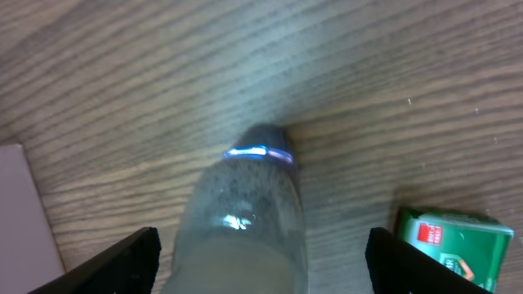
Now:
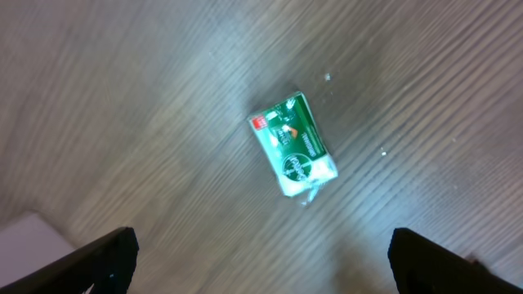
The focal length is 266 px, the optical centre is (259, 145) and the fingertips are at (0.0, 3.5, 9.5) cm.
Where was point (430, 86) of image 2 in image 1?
out of view
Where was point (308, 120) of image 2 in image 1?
[495, 273]
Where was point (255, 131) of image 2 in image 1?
[415, 242]
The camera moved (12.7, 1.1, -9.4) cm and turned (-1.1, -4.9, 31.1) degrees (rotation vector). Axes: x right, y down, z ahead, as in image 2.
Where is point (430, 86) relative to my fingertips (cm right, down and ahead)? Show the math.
In image 1: out of view, so can't triangulate
Depth ≈ 25.4 cm
Right of the camera ≈ 16.5 cm
Down from the camera ≈ -5.7 cm
Offset = (right, down, depth) − fingertips = (16.5, -5.7, 25.4) − (0.0, 3.5, 9.5) = (16.5, -9.2, 15.9) cm
If I closed now, would that point be between the fingertips? no
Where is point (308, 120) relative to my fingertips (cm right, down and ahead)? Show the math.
In image 1: (495, 273)
Lens distortion: small
Corrected for the turn = (495, 273) rotated by (1.1, 4.9, -31.1) degrees = (573, 120)
Disparity in x = 573 − 308 = 265 px
Pixels from centre = 573 − 259 = 314 px
Depth = (focal length × move right − pixels from centre × move ahead) / disparity = (266 × 12.7 − 314 × (-9.4)) / 265 = (3378.2 − (-2951.6)) / 265 = 6329.8 / 265 = 23.9 cm
Right of the camera = (x − centre x) × depth / focal length = (308 − 259) × 23.9 / 266 = 4.4 cm
Down from the camera = (y − centre y) × depth / focal length = (120 − 145) × 23.9 / 266 = -2.2 cm
Offset = (right, down, depth) − fingertips = (4.4, -2.2, 23.9) − (0.0, 3.5, 9.5) = (4.4, -5.7, 14.4) cm
If I closed now, would that point be between the fingertips? no
